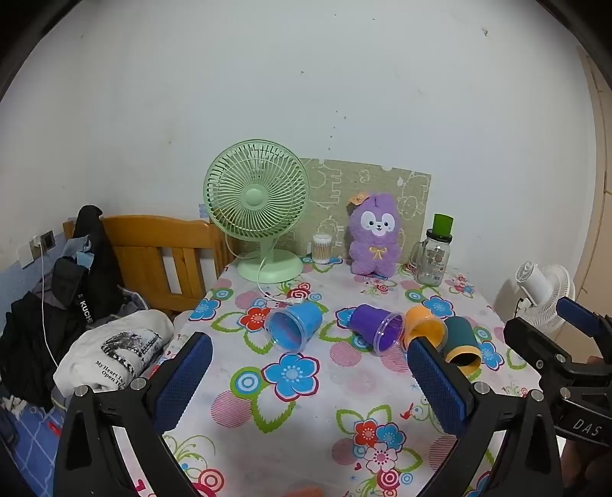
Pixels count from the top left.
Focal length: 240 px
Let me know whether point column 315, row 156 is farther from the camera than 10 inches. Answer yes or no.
Yes.

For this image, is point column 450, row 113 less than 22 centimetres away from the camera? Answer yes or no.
No.

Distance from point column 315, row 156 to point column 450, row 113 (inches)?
About 17.5 inches.

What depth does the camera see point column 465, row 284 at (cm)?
About 59.2 centimetres.

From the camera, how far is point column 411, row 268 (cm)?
About 66.9 centimetres.

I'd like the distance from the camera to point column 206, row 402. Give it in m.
About 0.263 metres.

